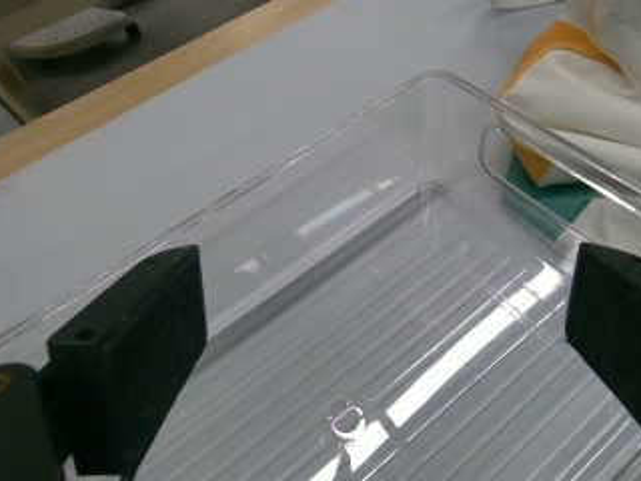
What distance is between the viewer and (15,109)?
4.011 ft

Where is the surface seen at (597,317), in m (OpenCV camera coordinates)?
(0.055, 0.015, 0.083)

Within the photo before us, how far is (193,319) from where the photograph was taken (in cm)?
9.2

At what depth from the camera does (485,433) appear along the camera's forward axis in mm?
180

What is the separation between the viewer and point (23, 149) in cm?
38.5

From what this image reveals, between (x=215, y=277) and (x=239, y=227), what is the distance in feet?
0.118

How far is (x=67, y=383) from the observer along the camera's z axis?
65 millimetres

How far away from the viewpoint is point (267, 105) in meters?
0.335

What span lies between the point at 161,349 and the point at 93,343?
17 mm

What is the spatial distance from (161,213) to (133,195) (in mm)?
32

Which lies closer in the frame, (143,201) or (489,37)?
(143,201)

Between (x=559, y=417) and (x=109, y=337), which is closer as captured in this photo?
(x=109, y=337)

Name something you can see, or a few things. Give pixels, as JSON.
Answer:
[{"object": "clear tray", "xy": [245, 211]}]

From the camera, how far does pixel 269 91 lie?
0.345 metres

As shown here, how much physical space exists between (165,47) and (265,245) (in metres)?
1.625

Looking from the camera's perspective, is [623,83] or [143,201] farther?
[143,201]

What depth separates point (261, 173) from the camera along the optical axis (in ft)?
0.961

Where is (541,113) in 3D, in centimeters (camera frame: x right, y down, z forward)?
(10.9, -6.3, 20.9)
